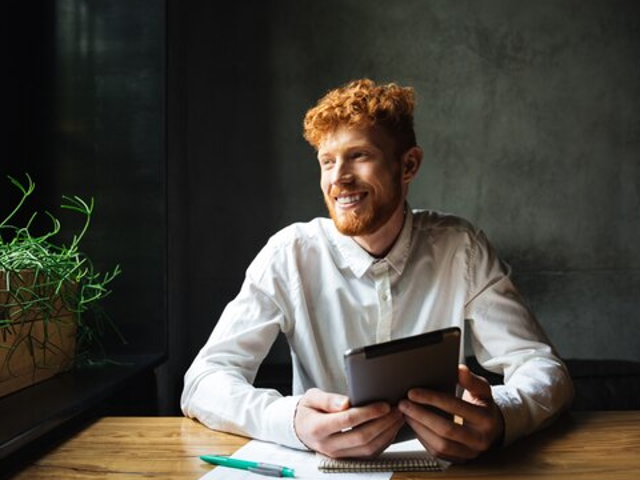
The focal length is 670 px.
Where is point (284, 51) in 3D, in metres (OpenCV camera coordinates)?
(-0.16, -0.85, 3.01)

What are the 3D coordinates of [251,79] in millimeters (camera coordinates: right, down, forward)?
(-310, -725, 2995)

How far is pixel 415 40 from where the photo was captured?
9.81 ft

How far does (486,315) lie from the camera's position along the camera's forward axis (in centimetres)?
170

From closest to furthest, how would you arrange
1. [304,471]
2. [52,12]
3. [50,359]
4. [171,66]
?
1. [304,471]
2. [50,359]
3. [52,12]
4. [171,66]

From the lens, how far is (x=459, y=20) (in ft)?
9.78

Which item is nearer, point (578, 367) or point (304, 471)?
point (304, 471)

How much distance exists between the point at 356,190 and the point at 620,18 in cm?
194

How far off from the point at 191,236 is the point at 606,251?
5.91 ft

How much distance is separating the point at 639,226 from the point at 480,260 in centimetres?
150

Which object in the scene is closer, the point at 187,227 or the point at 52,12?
the point at 52,12

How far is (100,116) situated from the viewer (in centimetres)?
215

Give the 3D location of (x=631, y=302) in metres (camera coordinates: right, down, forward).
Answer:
(1.33, 0.26, 2.94)

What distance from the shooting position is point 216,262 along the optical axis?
9.72ft

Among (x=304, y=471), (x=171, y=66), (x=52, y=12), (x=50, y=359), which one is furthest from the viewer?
(x=171, y=66)

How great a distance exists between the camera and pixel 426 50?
299cm

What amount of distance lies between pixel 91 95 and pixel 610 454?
5.91 ft

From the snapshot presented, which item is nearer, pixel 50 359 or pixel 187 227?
pixel 50 359

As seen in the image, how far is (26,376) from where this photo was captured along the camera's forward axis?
4.76 feet

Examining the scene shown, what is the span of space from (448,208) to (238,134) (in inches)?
39.0

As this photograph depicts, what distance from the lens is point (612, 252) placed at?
2.94m

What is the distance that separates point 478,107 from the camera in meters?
2.98

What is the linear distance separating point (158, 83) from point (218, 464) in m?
1.44
